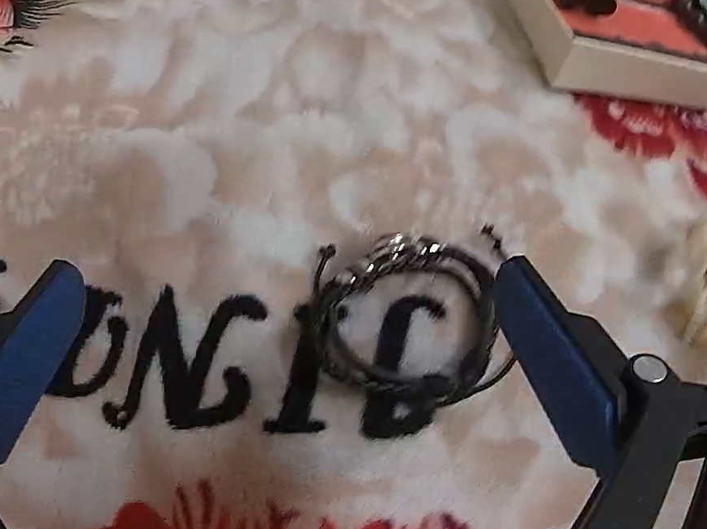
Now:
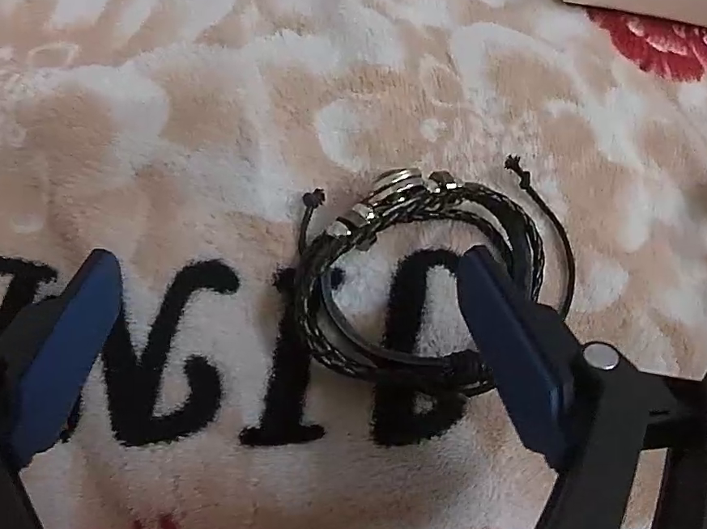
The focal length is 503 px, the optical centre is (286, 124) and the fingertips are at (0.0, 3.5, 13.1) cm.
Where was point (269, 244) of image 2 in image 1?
[291, 285]
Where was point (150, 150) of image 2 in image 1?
[199, 205]
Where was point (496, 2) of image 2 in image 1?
[489, 87]
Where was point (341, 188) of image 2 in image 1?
[349, 244]
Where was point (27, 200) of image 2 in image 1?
[97, 239]
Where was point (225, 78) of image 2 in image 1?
[260, 150]
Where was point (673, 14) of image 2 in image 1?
[653, 96]
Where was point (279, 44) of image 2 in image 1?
[305, 123]
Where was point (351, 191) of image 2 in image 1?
[356, 247]
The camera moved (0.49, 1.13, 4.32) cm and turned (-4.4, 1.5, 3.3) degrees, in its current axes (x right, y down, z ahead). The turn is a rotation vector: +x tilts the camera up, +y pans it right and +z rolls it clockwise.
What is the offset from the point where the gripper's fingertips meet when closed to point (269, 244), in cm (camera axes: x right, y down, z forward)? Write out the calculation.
In image 1: (291, 285)
Lens distortion: small
Corrected for the turn = (291, 285) rotated by (4.4, -1.5, -3.3) degrees = (286, 243)
Disparity in x = 286 - 269 = 17 px
Pixels from centre = 286 - 286 = 0 px
Depth = (focal length * move right - pixels from centre * move ahead) / disparity = (503 * 0.49 - 0 * 4.32) / 17 = (246.47 - 0) / 17 = 246.47 / 17 = 14.5 cm
Right of the camera = (x - centre x) * depth / focal length = (269 - 286) * 14.5 / 503 = -0.5 cm
Down from the camera = (y - centre y) * depth / focal length = (244 - 124) * 14.5 / 503 = 3.5 cm
Offset = (right, down, depth) - fingertips = (-0.5, 3.5, 14.5) - (0.0, 3.5, 13.1) = (-0.5, 0.0, 1.4) cm
Would the fingertips close on that exact spot? maybe
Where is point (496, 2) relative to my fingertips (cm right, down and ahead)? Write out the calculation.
In image 1: (489, 87)
Lens distortion: too large to triangulate
Estimated depth ~ 21.4 cm
Right of the camera ~ 9.7 cm
Down from the camera ~ -5.7 cm
Offset = (right, down, depth) - fingertips = (9.7, -5.7, 21.4) - (0.0, 3.5, 13.1) = (9.7, -9.2, 8.3) cm
Would the fingertips close on that exact spot? no
